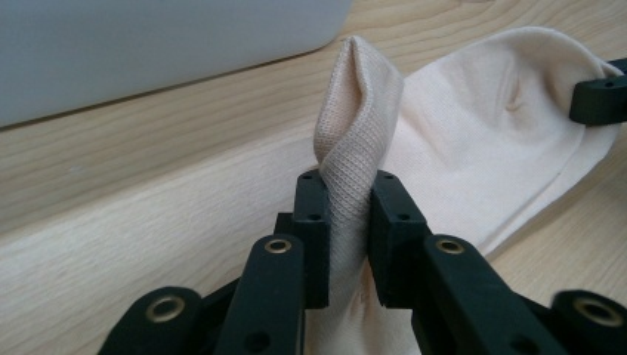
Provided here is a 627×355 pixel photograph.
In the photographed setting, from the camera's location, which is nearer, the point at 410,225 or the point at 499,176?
the point at 410,225

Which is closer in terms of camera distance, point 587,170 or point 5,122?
point 5,122

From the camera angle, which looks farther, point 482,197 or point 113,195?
point 482,197

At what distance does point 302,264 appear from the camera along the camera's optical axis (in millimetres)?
66

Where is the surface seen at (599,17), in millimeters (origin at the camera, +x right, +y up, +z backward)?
(278, 157, -312)

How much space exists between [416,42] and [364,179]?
0.167 meters

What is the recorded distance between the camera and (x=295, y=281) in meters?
0.061

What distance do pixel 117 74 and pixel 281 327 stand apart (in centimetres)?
12.7

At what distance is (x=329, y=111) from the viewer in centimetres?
11.2

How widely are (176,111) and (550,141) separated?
7.30 inches

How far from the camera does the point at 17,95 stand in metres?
0.115

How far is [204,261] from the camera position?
0.392 ft

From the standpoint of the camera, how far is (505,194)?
0.484 feet

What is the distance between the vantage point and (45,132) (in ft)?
0.424

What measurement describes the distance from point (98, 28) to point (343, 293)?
11.9 centimetres

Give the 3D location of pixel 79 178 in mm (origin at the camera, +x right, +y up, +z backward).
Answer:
(-91, 0, -124)

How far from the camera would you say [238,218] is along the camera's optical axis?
0.131 m
